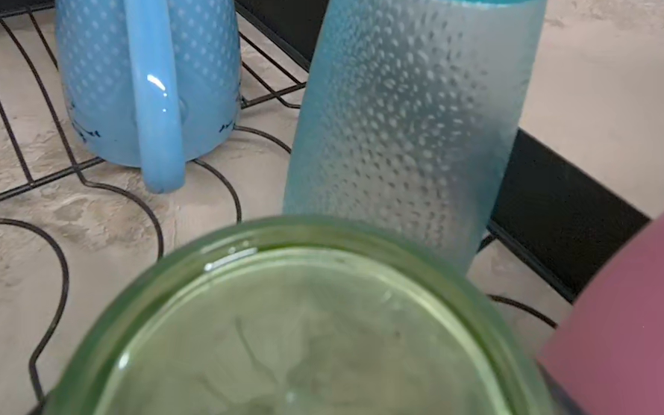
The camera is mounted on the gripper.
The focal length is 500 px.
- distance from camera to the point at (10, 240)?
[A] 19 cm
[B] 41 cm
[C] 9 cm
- [A] 19 cm
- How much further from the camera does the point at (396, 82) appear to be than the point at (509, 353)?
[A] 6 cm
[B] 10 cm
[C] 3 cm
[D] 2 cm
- [A] 6 cm
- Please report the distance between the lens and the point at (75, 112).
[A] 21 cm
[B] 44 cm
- [A] 21 cm
